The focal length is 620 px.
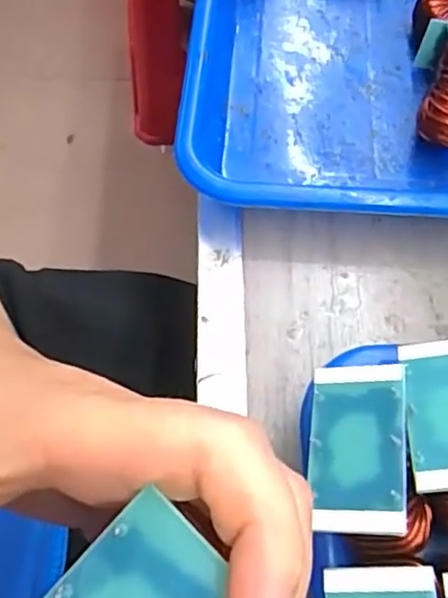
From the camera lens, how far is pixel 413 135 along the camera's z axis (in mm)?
304

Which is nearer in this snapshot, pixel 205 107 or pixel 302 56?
pixel 205 107

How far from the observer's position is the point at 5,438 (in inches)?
5.48

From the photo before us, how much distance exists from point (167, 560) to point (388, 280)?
0.589 ft

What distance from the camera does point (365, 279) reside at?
0.277 metres

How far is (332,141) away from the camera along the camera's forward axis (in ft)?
0.999

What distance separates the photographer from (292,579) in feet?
0.389

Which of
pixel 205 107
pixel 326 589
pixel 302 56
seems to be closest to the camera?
pixel 326 589

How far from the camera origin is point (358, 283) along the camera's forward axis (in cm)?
27.6

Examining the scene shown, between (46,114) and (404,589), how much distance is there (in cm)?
127.5

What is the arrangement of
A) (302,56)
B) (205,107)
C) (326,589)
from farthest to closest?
(302,56) > (205,107) > (326,589)

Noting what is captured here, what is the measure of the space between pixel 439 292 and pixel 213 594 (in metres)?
0.185

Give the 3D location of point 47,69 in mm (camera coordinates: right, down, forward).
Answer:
(-367, -487, 1302)

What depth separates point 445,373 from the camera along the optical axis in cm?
20.5

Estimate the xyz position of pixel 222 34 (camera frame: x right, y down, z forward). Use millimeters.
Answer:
(0, -139, 315)

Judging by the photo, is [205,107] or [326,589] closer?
[326,589]

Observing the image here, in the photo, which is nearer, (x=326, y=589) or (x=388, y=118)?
(x=326, y=589)

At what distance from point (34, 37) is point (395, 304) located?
1328 mm

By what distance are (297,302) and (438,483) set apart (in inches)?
4.17

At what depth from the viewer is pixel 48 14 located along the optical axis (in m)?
1.358

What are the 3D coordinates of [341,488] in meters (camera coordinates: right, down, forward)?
(0.036, 0.055, 0.189)

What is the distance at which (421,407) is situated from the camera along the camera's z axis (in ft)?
0.658

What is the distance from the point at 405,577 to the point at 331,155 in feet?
0.633
